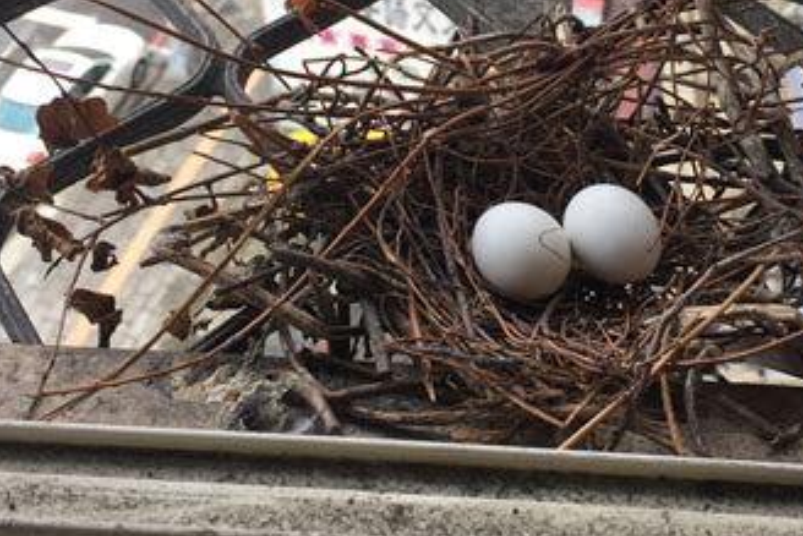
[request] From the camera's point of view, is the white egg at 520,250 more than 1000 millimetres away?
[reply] No
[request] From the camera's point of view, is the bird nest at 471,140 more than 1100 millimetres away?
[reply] No
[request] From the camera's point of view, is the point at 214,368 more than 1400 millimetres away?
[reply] No
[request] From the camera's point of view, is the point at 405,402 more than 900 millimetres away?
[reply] No
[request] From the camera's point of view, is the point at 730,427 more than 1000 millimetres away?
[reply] No
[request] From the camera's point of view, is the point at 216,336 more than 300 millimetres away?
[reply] Yes
